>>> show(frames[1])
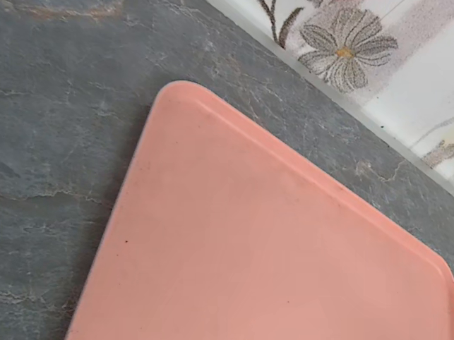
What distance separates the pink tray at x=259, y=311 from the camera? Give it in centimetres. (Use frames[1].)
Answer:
~34.8 centimetres.
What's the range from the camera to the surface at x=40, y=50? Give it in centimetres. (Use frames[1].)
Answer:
~34.7 centimetres.
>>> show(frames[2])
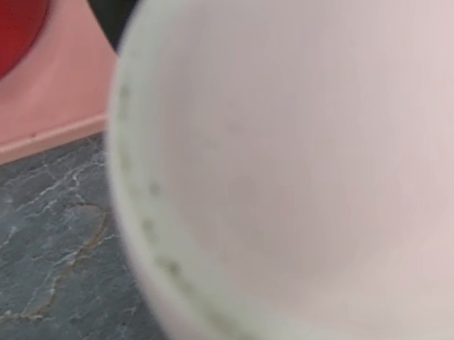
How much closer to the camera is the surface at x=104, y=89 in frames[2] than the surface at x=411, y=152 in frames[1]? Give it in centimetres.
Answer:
43.3 centimetres.
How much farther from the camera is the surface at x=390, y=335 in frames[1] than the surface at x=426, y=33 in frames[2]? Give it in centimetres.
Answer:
37.4 centimetres.
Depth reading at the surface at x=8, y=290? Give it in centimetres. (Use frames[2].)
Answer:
~18.0 centimetres.
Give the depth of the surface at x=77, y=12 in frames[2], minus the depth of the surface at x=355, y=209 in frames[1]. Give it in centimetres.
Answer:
-25.0 centimetres.
